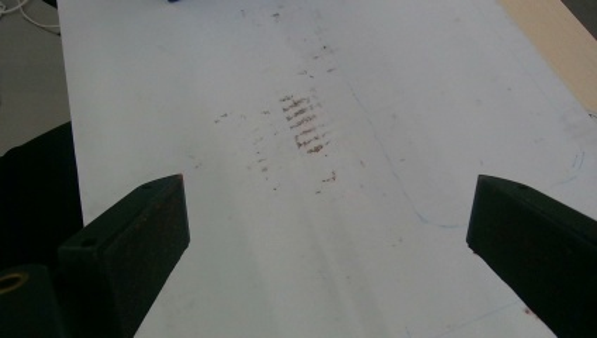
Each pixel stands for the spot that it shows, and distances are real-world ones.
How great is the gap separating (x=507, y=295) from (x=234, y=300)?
0.23 m

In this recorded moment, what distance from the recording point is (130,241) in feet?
0.21

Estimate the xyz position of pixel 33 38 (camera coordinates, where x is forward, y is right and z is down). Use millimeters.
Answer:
(1290, -1124, -551)

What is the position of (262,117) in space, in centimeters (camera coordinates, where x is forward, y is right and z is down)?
(32.5, -3.8, -5.4)

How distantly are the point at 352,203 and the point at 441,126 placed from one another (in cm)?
12.3

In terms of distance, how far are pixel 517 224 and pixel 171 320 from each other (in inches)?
10.98

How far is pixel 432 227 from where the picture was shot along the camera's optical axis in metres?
0.28

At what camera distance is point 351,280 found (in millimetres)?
268

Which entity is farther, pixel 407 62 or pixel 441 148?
pixel 407 62

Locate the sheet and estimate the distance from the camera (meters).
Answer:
[213, 64], 0.351 meters

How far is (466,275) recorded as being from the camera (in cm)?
26.4

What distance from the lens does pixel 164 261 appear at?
0.08 m

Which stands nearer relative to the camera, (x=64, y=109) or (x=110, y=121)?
(x=110, y=121)

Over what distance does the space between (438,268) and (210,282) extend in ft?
0.67

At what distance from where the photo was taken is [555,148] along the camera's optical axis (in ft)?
0.97

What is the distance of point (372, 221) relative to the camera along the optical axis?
11.16 inches

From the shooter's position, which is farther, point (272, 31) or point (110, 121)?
point (272, 31)

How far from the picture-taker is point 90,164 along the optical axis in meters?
0.32
